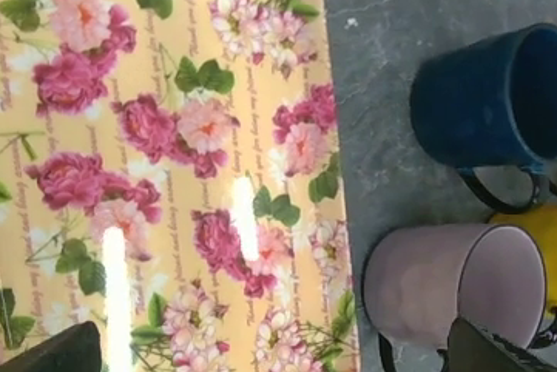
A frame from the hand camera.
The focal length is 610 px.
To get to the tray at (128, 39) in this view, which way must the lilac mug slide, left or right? Left
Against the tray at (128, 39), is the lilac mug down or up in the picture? Down
